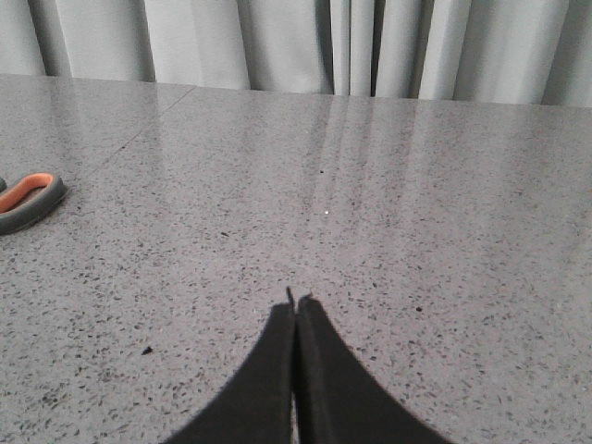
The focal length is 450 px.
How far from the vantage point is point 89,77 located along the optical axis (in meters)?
0.643

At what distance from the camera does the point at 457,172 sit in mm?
388

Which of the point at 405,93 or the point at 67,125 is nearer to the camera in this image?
the point at 67,125

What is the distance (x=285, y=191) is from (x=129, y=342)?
0.172 meters

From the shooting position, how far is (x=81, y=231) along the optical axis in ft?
0.941

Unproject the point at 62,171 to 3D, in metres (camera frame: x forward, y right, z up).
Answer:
(0.366, -0.190, 0.033)

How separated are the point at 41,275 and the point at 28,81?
1.535ft

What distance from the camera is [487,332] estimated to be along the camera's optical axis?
220 mm

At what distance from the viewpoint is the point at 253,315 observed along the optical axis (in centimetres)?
22.5

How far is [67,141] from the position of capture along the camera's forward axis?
16.70 inches

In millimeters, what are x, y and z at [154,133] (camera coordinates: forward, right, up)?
(453, -145, 78)

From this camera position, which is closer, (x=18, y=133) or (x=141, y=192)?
(x=141, y=192)

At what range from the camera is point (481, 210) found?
329 mm

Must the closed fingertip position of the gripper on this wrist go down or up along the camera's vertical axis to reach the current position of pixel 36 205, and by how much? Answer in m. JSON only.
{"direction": "up", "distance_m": 0.036}

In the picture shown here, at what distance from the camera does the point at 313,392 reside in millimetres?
75

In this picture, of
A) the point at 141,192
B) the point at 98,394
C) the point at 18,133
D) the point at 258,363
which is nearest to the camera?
the point at 258,363

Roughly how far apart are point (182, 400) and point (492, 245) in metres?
0.206

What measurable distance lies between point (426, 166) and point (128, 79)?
0.457 m

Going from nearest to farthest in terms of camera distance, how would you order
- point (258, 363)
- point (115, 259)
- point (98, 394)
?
1. point (258, 363)
2. point (98, 394)
3. point (115, 259)

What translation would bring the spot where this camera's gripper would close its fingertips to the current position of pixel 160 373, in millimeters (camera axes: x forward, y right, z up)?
(75, -59, -36)

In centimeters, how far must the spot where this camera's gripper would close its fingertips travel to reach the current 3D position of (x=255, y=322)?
10.8

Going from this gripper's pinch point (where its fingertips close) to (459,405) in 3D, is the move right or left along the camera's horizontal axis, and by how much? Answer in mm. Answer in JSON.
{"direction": "right", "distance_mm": 63}

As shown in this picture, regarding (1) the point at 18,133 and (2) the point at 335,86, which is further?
(2) the point at 335,86

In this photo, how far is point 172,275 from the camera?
25.1 cm

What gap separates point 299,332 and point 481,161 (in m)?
0.363

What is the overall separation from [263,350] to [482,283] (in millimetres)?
198

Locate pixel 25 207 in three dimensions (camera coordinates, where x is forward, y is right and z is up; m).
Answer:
(0.287, -0.172, 0.003)
